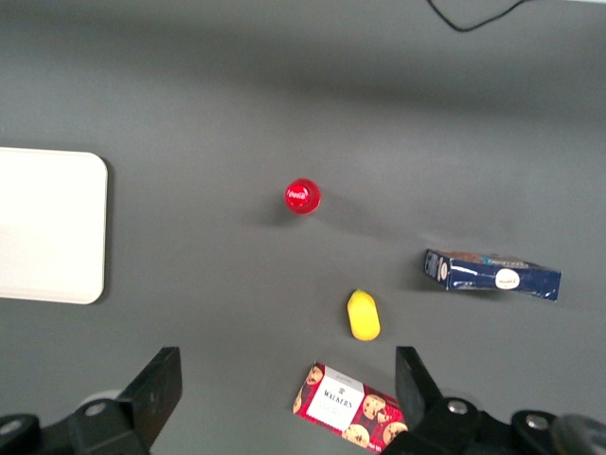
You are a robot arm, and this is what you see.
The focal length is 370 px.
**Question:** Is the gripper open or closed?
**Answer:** It is open.

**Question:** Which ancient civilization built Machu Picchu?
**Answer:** The Inca built Machu Picchu in the 15th century.

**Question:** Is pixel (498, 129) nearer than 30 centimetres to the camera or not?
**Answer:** no

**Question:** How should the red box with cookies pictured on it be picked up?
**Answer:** Gently, without crushing the box.

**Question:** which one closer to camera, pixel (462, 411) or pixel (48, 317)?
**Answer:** pixel (462, 411)

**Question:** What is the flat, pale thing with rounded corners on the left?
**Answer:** It looks like a pale rectangular tray or board.

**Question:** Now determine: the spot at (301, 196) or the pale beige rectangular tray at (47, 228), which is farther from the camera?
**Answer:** the pale beige rectangular tray

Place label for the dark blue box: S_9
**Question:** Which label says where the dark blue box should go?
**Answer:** The dark blue box should go to S_9.

